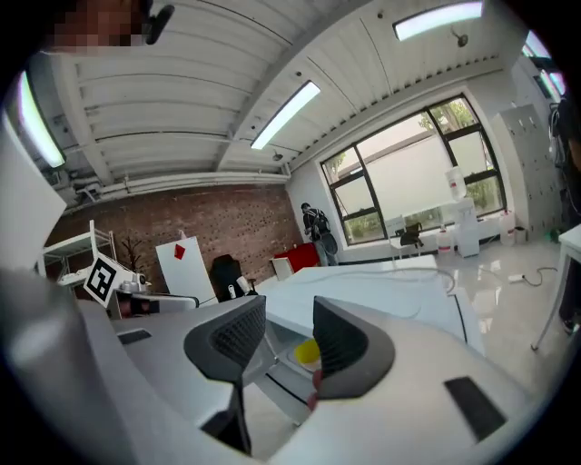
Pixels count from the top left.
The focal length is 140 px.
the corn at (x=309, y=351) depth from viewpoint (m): 0.33
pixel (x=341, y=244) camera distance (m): 3.15
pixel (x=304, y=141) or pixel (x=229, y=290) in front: pixel (x=229, y=290)
